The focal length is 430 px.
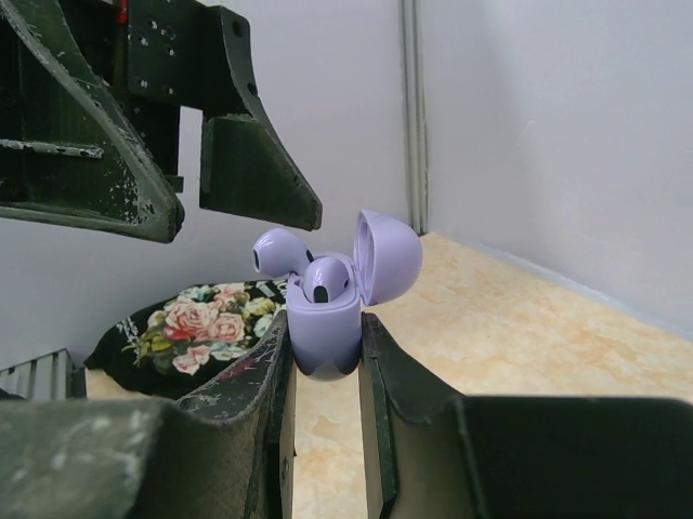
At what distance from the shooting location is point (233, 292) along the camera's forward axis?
676mm

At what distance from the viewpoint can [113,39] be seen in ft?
0.604

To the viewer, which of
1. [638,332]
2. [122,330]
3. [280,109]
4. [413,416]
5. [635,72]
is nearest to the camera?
[413,416]

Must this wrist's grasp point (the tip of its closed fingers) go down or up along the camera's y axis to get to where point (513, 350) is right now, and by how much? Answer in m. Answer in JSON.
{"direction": "down", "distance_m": 0.100}

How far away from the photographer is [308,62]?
0.732 meters

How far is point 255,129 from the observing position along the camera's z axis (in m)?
0.197

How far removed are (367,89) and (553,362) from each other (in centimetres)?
57.9

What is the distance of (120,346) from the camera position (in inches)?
24.15

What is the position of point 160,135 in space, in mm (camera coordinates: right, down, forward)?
(-92, -63, 209)

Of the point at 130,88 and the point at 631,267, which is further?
the point at 631,267

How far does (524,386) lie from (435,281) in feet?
0.903

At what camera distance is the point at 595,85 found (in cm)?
57.0

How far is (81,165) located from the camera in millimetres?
134

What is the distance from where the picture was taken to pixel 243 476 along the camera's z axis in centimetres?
5.9

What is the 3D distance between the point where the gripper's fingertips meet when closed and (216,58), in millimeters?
146

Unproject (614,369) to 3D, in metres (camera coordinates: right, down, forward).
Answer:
(0.336, 0.133, 0.526)

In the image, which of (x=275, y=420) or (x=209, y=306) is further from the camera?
(x=209, y=306)

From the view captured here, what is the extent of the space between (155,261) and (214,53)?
577mm

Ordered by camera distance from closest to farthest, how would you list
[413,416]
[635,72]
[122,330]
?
[413,416], [635,72], [122,330]

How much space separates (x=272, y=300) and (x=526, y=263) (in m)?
0.460

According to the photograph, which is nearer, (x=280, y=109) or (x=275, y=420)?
(x=275, y=420)

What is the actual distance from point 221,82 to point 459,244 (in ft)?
2.406

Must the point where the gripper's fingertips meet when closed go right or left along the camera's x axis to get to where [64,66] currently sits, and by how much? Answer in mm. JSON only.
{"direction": "left", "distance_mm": 82}

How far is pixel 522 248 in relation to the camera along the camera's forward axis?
0.775 metres

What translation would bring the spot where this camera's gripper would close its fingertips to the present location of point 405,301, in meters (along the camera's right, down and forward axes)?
(0.103, 0.044, 0.563)

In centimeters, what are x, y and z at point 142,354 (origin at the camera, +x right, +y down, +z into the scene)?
(-28.2, 12.6, 58.2)

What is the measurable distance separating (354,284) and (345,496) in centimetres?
37.5
